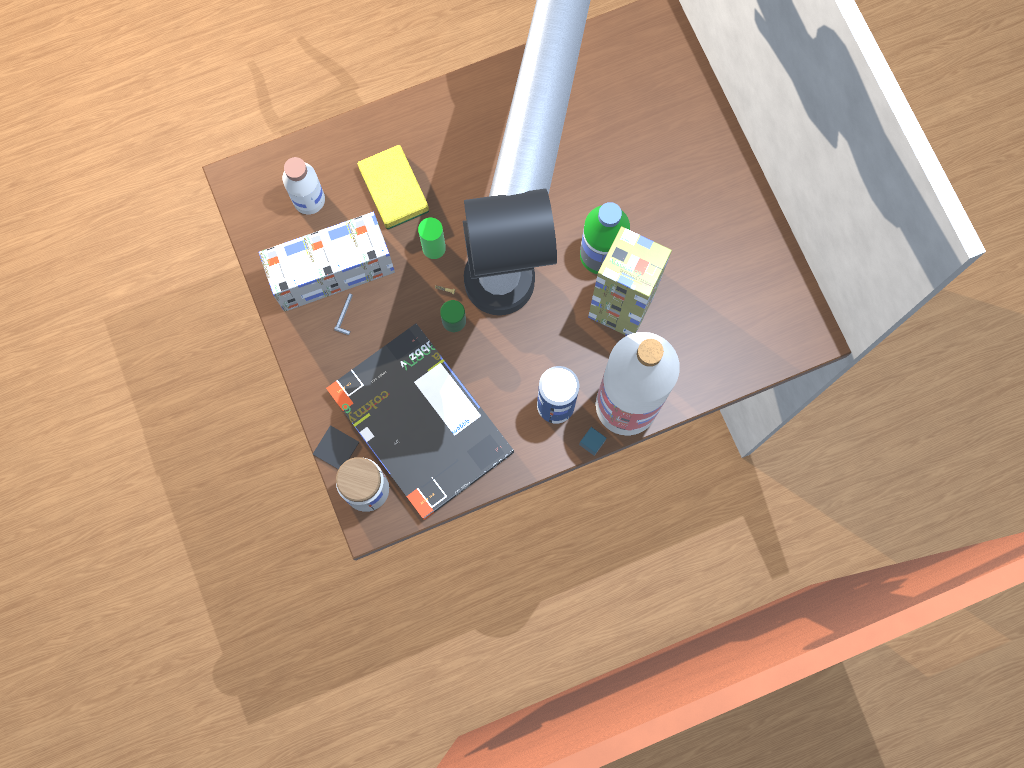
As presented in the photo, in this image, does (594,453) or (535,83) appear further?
(594,453)

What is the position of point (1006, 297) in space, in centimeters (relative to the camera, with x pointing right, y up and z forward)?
(108.2, 18.9, 269.2)

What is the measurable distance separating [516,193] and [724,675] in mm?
538

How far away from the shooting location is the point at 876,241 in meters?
1.523

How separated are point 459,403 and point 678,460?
1010mm

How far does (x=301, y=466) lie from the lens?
2611 millimetres

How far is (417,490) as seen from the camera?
168.2 cm

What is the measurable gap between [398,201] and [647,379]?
51.6 cm

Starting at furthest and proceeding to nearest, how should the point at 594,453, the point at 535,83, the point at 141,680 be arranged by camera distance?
the point at 141,680
the point at 594,453
the point at 535,83

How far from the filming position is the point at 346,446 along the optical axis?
172.0 centimetres

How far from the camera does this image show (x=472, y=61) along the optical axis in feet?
9.236

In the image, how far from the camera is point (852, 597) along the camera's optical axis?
5.337 ft

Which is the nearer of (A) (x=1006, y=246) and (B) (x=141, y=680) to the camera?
(B) (x=141, y=680)

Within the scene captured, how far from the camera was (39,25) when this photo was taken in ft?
9.302

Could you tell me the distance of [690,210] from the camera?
1.799 metres

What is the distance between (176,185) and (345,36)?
0.517 m

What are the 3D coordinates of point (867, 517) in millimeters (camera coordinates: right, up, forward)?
(748, -281, 2587)
